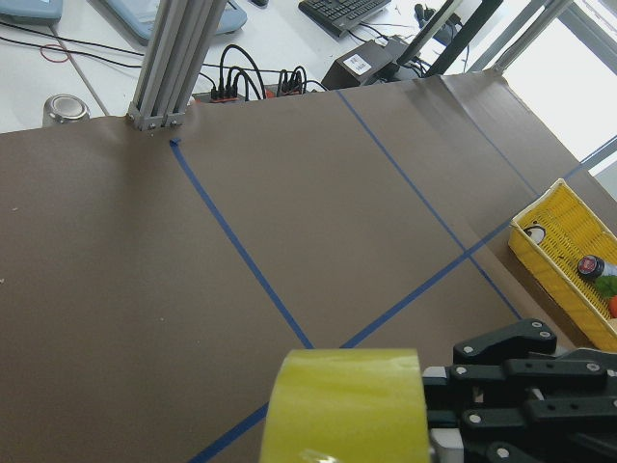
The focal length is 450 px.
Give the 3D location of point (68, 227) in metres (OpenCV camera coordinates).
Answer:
(-0.247, -0.006, 0.461)

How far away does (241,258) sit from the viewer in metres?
0.545

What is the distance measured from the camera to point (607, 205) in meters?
1.243

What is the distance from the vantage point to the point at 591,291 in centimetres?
90.9

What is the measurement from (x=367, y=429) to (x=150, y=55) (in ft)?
1.561

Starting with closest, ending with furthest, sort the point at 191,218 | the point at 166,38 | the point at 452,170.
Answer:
the point at 166,38, the point at 191,218, the point at 452,170

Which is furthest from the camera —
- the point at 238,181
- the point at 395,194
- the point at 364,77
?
the point at 364,77

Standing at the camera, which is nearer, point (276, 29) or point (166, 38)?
point (166, 38)

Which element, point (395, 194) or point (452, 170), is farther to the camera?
point (452, 170)

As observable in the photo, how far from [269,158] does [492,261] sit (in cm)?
44.6

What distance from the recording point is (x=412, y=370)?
0.604ft

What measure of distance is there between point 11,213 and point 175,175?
18.6 centimetres

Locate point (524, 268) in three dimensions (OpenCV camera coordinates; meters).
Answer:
(0.411, 0.067, 0.849)

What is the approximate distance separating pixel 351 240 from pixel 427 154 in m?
0.351

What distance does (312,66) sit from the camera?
108.0 cm

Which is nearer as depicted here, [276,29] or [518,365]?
[518,365]

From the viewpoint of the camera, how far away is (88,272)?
0.446 meters

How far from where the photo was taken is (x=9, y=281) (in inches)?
15.98

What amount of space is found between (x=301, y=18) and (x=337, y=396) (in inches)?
46.99

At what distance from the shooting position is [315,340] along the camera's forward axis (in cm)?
53.3

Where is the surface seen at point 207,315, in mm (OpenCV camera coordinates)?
(-109, 89, 483)

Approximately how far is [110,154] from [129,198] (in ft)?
0.211

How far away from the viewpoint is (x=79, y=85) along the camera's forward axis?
2.306 feet
